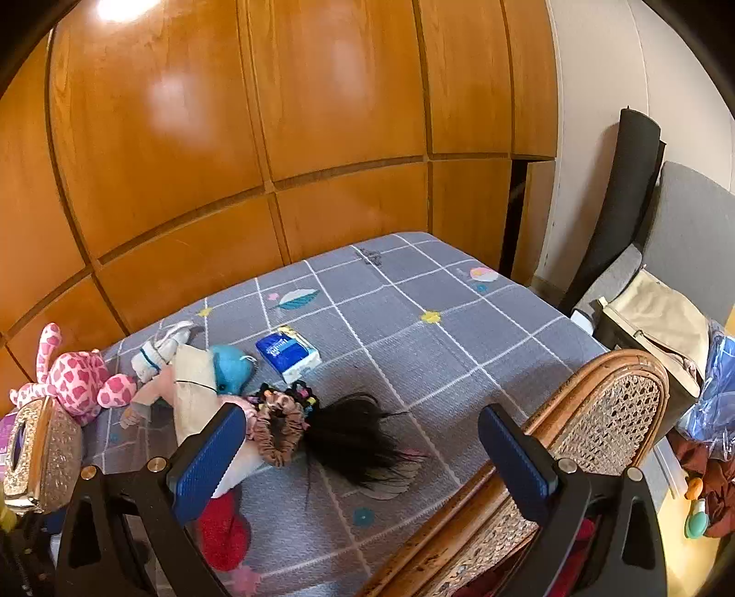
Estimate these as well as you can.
(1) What's the camera depth reading for the blue plush @ x=232, y=368? No need to be exact.
Solution: 11 inches
(2) Give the depth of the blue tissue pack @ x=287, y=352 relative to the camera. No need to be exact.
Solution: 13 inches
(3) Estimate depth: the surface at x=204, y=199. No need to be exact.
Solution: 16 inches
(4) which is deeper the wicker basket @ x=593, y=423 or the surface at x=274, y=526
Solution: The surface at x=274, y=526
(5) Say the depth of the surface at x=381, y=190. No need to be exact.
Solution: 23 inches
(6) What's the range from the camera to the surface at x=278, y=219? No need to be exact.
Solution: 20 inches
(7) Kindly provide the distance between the blue tissue pack @ x=287, y=352 and the wicker basket @ x=593, y=423. No need to be exact.
Solution: 13 inches
(8) From the camera, how far is the surface at x=399, y=511? No need to be exact.
Solution: 8 inches
